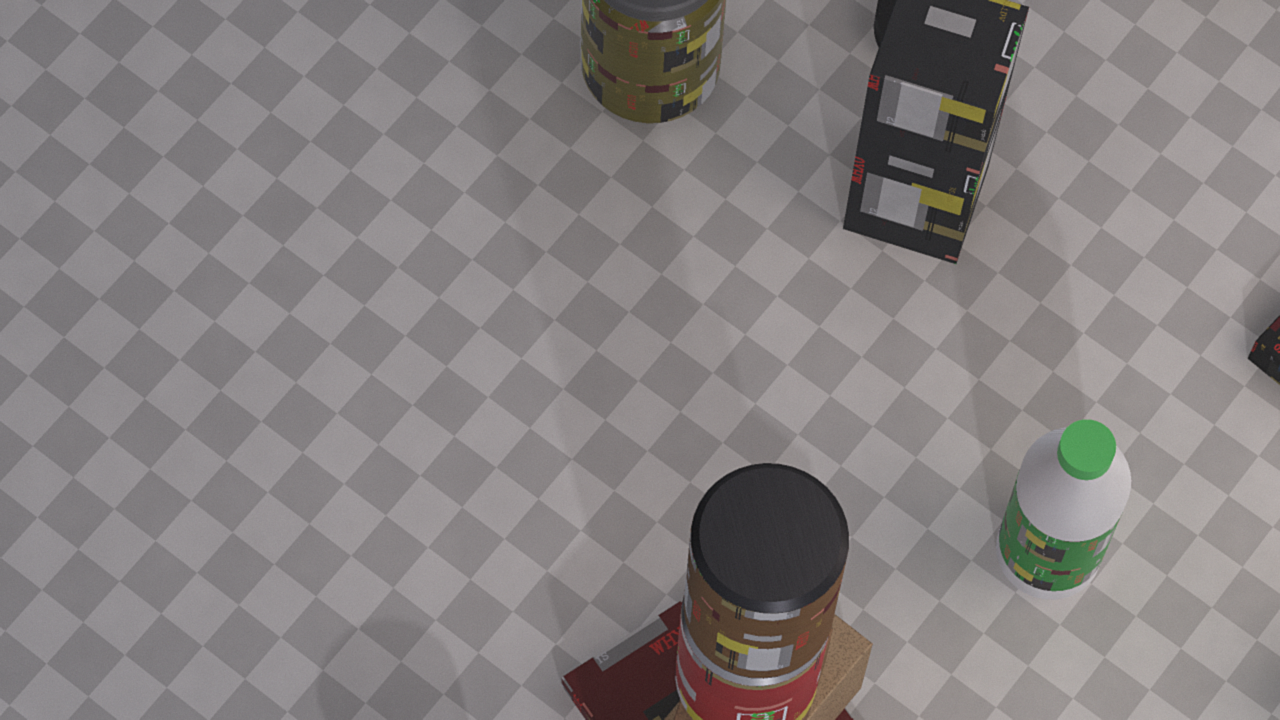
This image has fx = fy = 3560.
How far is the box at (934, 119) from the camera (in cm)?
197.8
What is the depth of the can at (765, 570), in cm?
165.4
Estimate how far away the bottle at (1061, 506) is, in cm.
190.9
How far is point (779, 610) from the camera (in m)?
1.641
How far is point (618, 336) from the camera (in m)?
2.096
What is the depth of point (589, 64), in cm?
211.9
